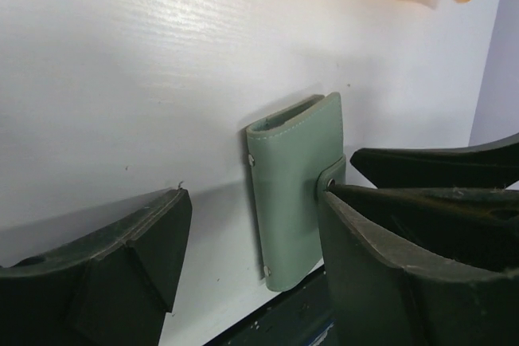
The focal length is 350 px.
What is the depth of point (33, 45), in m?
0.10
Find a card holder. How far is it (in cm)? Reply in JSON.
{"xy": [294, 139], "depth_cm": 17.9}
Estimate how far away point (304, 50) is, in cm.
20.0
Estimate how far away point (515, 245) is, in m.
0.14
